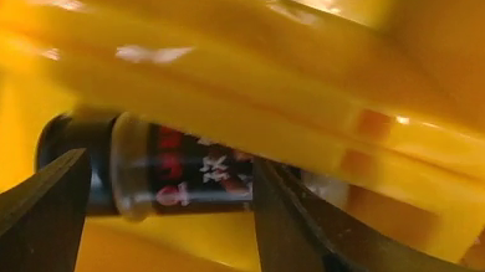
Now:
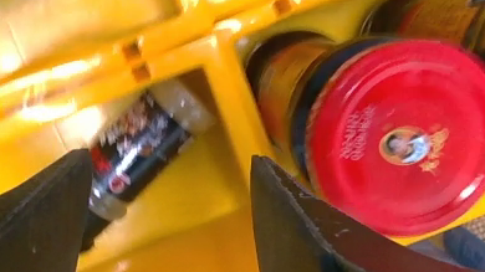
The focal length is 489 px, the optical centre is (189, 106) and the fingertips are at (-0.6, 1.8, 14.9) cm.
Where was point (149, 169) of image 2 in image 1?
[220, 203]
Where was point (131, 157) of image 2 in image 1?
[211, 176]
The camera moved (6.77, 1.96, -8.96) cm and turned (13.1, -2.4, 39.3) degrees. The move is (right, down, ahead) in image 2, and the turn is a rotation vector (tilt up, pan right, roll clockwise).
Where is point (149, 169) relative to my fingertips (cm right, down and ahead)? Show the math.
Match in image 1: (220, 203)
Lens distortion: small
With the camera's turn undone = (220, 203) rotated by (-13.1, 2.4, -39.3) degrees = (339, 266)
Shift in x = 339 - 149 = 190 px
Pixels from centre = 339 - 189 = 150 px
Depth = (focal length * move right - pixels from centre * move ahead) / shift = (489 * 6.77 - 150 * (-8.96)) / 190 = (3310.53 - (-1344)) / 190 = 4654.53 / 190 = 24.5 cm
Right of the camera = (x - centre x) * depth / focal length = (149 - 189) * 24.5 / 489 = -2.0 cm
Down from the camera = (y - centre y) * depth / focal length = (169 - 106) * 24.5 / 489 = 3.2 cm
From the fingertips = (right, down, depth) - fingertips = (-2.0, 3.2, 24.5) - (-0.6, 1.8, 14.9) = (-1.4, 1.4, 9.6) cm
Between the fingers? no
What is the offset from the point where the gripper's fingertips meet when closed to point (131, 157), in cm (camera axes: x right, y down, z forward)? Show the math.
Match in image 1: (211, 176)
Lens distortion: small
With the camera's turn undone = (211, 176) rotated by (-13.1, 2.4, -39.3) degrees = (312, 248)
Shift in x = 312 - 131 = 181 px
Pixels from centre = 312 - 189 = 123 px
Depth = (focal length * move right - pixels from centre * move ahead) / shift = (489 * 6.77 - 123 * (-8.96)) / 181 = (3310.53 - (-1102.08)) / 181 = 4412.61 / 181 = 24.4 cm
Right of the camera = (x - centre x) * depth / focal length = (131 - 189) * 24.4 / 489 = -2.9 cm
Down from the camera = (y - centre y) * depth / focal length = (157 - 106) * 24.4 / 489 = 2.5 cm
From the fingertips = (right, down, depth) - fingertips = (-2.9, 2.5, 24.4) - (-0.6, 1.8, 14.9) = (-2.3, 0.7, 9.5) cm
Between the fingers? no
